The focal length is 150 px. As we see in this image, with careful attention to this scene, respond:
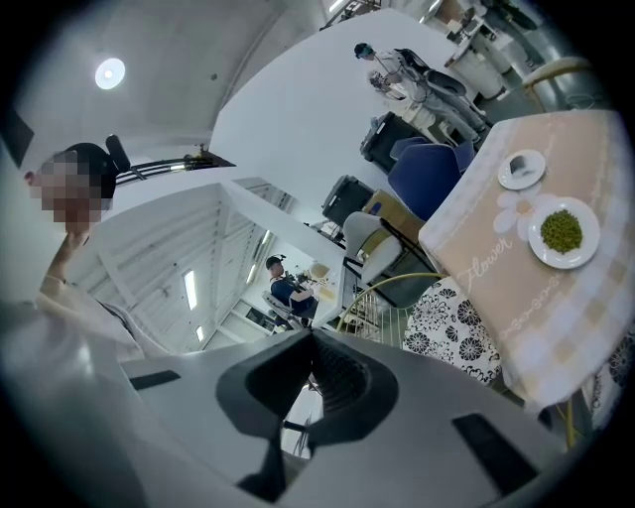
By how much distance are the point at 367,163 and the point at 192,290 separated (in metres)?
3.526

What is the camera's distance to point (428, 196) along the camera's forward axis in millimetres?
634

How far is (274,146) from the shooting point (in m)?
2.113

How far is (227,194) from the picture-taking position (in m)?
1.828

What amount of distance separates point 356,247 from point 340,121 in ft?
6.183

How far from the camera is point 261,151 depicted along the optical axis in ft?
7.203

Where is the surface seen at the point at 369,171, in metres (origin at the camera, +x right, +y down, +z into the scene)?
(0.821, -1.256, 1.958)

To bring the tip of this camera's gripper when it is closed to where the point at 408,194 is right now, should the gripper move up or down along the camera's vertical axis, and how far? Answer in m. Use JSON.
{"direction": "up", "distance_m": 0.375}

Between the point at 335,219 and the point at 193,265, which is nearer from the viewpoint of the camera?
the point at 335,219

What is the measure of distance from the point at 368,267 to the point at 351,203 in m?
0.803

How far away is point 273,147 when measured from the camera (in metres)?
2.122

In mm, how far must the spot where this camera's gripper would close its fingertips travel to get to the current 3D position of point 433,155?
1007

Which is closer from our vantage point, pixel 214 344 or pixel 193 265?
pixel 193 265

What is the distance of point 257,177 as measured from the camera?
99.37 inches

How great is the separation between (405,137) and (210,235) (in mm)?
3195

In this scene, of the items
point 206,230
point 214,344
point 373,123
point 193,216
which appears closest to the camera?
point 373,123

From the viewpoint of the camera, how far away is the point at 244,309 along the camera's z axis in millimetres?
4410

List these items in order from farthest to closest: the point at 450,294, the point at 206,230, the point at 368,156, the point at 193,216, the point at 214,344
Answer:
the point at 214,344 → the point at 206,230 → the point at 193,216 → the point at 368,156 → the point at 450,294

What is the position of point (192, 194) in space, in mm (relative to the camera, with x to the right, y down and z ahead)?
(-1571, -803, 1564)

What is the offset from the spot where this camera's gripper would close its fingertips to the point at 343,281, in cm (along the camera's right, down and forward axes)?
(31.6, 20.3, 140.9)

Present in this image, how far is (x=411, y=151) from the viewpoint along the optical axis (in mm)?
653

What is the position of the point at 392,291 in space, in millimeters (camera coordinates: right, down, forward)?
(790, 349, 1388)

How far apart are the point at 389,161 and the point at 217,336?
231.86 inches

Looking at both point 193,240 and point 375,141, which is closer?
point 375,141

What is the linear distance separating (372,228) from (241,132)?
2.758m

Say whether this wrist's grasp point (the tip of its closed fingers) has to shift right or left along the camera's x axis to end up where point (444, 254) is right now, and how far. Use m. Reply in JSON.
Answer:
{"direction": "right", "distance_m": 0.393}

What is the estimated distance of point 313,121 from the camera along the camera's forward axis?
5.881 feet
